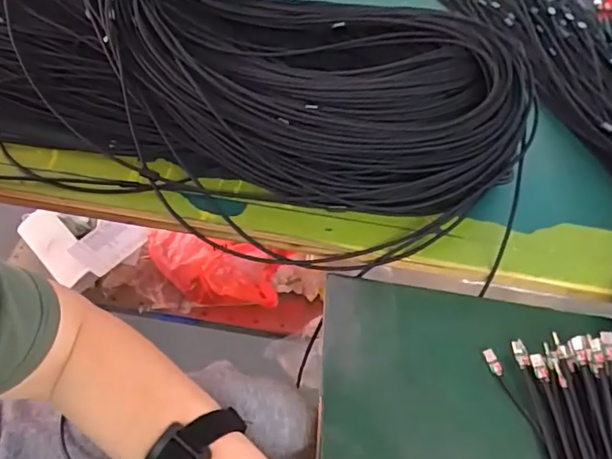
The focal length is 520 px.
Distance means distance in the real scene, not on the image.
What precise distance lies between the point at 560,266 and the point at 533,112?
0.518 ft

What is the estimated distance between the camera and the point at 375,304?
0.505 m

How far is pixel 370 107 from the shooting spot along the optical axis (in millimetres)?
520

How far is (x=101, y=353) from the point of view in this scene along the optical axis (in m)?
0.363

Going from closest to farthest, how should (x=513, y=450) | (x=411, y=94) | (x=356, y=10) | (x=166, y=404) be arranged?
(x=166, y=404) < (x=513, y=450) < (x=411, y=94) < (x=356, y=10)

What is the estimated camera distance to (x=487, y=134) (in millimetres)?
514

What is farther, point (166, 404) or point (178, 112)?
point (178, 112)

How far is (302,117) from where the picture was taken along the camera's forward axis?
1.703ft

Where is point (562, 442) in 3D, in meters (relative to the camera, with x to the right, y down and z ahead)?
(0.204, 0.171, 0.441)

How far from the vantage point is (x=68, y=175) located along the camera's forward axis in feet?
1.711

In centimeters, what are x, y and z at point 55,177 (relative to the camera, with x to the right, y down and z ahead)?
(-26.4, -5.5, 52.0)

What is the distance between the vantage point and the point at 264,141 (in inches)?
20.47

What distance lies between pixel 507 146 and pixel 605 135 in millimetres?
215

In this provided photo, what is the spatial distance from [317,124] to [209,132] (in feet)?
0.365

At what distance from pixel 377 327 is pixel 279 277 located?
0.397 m

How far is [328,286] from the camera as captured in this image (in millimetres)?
510

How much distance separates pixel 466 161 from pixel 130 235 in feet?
1.831

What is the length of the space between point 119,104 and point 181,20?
0.455ft

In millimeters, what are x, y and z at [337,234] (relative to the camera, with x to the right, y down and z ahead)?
(31, 5, 535)

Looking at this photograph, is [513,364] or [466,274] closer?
[513,364]

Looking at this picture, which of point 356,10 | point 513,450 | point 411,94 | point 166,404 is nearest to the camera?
point 166,404

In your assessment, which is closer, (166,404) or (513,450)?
(166,404)

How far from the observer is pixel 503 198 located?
0.595 m
